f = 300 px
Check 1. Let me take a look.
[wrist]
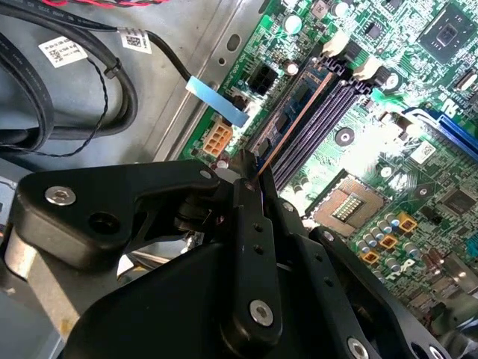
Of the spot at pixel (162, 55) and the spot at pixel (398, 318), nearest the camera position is the spot at pixel (398, 318).
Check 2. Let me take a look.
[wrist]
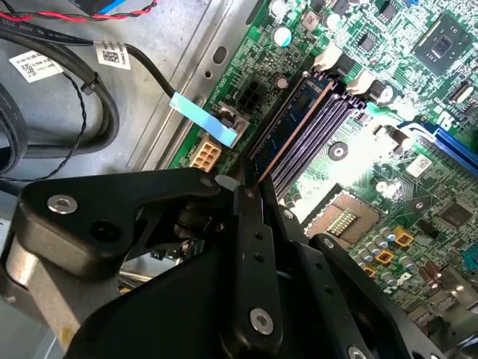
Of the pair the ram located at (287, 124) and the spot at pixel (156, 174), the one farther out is the ram located at (287, 124).
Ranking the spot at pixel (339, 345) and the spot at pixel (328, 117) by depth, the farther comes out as the spot at pixel (328, 117).
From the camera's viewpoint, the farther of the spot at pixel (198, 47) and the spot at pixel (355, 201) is the spot at pixel (355, 201).
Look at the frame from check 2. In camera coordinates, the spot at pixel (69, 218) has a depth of 6.6 cm.
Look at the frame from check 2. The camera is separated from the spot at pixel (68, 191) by 7.2 cm.
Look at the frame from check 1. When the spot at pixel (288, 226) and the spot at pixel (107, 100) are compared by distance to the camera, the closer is the spot at pixel (288, 226).
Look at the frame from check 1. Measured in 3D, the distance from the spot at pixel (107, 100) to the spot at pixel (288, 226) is 12.4 cm.
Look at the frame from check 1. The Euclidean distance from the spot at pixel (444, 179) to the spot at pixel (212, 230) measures 17.7 cm.
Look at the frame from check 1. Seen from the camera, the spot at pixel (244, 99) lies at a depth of 16.5 cm.
